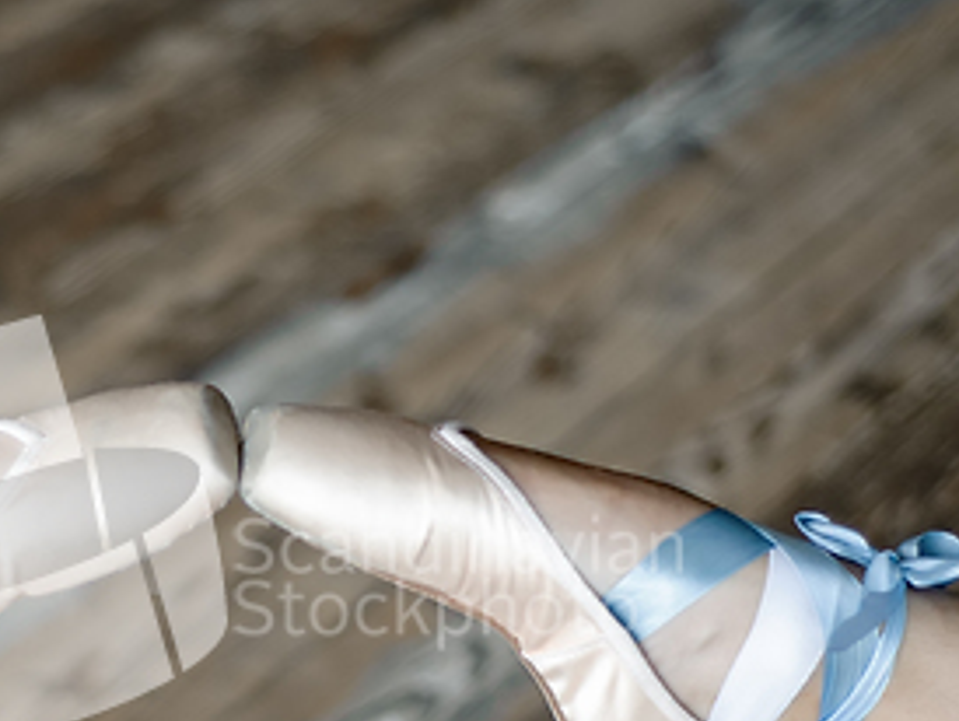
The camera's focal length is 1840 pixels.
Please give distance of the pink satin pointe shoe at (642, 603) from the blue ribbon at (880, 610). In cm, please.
8.6

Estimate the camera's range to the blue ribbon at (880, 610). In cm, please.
67.2

